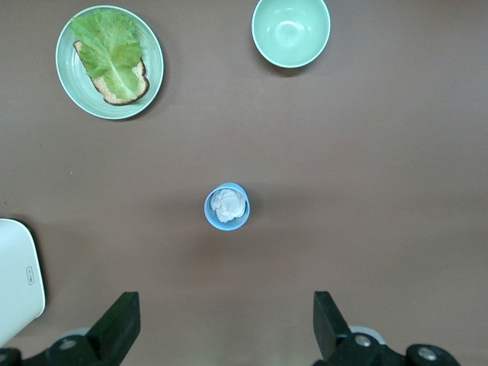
| the light-blue cup at (236, 223) approach depth from fingertips | 37.9 cm. |
